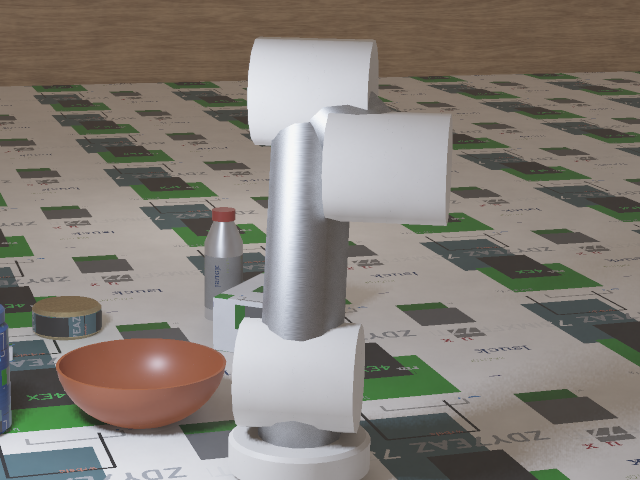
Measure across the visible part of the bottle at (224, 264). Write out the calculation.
Real span ≈ 4.8 cm
Endpoints: (204, 264), (242, 264)
Span in pixels = 242 - 204 = 38 px
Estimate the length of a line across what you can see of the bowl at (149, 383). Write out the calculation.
Real span ≈ 15.8 cm
Endpoints: (61, 383), (219, 383)
Span in pixels = 219 - 61 = 158 px
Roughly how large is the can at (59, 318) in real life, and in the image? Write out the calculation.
Real span ≈ 8.3 cm
Endpoints: (32, 318), (101, 318)
Span in pixels = 101 - 32 = 69 px
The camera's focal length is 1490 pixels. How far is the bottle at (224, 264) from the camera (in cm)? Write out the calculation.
Depth = focal length · real span / span in pixels = 1490 · 4.8 / 38 = 188.2 cm
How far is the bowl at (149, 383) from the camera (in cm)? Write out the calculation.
Depth = focal length · real span / span in pixels = 1490 · 15.8 / 158 = 149.0 cm
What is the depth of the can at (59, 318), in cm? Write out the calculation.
Depth = focal length · real span / span in pixels = 1490 · 8.3 / 69 = 179.2 cm
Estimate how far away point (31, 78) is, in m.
4.16
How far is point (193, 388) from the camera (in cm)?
148.1
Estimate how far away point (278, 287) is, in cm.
137.2
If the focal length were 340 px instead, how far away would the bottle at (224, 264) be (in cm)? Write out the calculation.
Depth = focal length · real span / span in pixels = 340 · 4.8 / 38 = 42.9 cm
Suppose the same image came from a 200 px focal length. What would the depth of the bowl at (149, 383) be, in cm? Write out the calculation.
Depth = focal length · real span / span in pixels = 200 · 15.8 / 158 = 20.0 cm
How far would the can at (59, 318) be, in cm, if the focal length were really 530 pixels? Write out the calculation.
Depth = focal length · real span / span in pixels = 530 · 8.3 / 69 = 63.8 cm
